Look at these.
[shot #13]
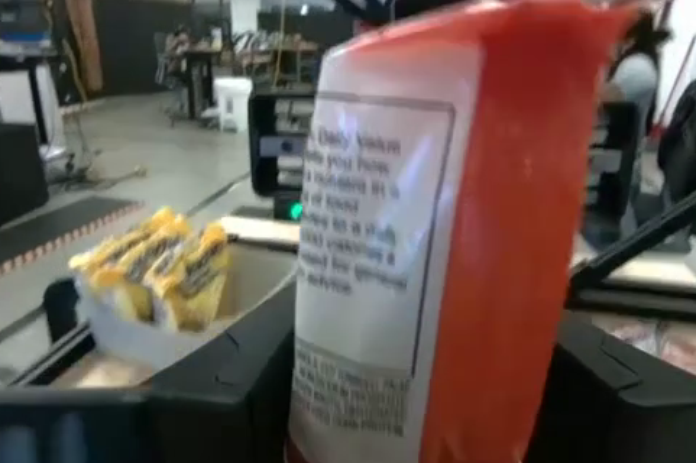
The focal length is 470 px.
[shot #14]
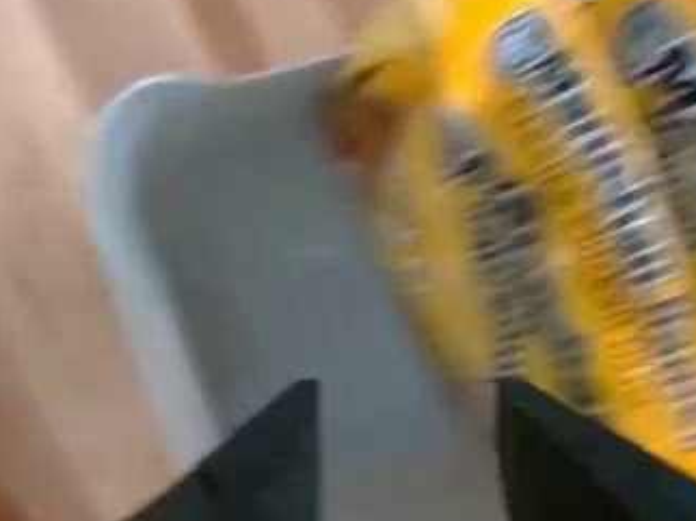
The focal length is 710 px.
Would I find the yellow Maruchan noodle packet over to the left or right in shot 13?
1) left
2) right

1)

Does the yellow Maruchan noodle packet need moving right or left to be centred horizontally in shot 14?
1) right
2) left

2)

